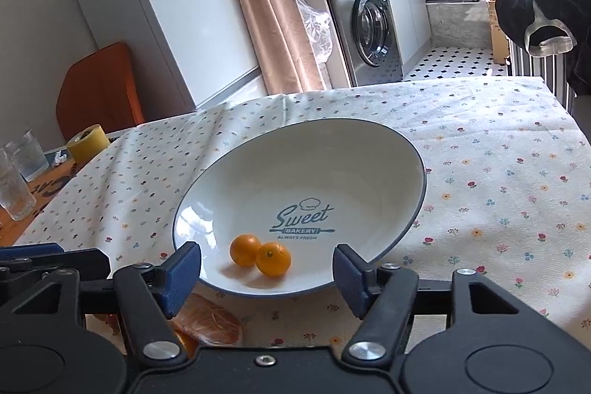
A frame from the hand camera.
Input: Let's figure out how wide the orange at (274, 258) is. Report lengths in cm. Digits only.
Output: 2.5
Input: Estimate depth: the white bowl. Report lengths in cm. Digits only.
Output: 32.4
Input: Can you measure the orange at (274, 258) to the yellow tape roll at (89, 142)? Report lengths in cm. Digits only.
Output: 49.8
